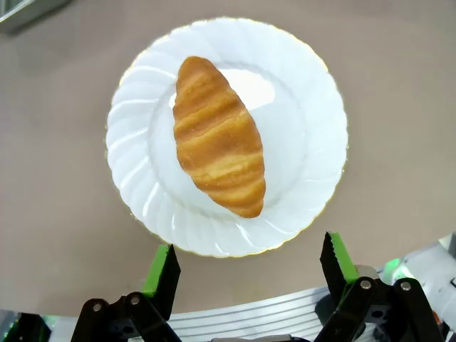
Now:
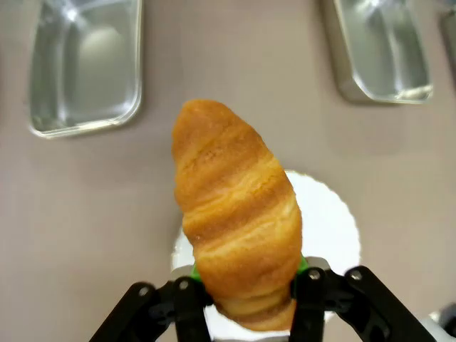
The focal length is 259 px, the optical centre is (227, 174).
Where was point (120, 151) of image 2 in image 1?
[52, 33]
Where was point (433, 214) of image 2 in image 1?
[442, 101]
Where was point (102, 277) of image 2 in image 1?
[44, 181]
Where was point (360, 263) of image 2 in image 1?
[355, 150]
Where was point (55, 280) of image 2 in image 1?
[4, 197]
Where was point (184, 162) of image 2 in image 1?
moved
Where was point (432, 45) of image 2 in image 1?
out of view
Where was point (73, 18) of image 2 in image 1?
out of view
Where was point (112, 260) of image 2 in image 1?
[50, 158]
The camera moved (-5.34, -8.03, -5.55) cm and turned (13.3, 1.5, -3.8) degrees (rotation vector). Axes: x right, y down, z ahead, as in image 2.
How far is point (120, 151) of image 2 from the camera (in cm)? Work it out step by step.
Match in image 1: (52, 33)
Lens distortion: too large to triangulate
Depth ≈ 26.6 cm
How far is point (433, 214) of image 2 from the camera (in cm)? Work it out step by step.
Match in image 1: (442, 101)
Lens distortion: too large to triangulate
Depth ≈ 31.5 cm
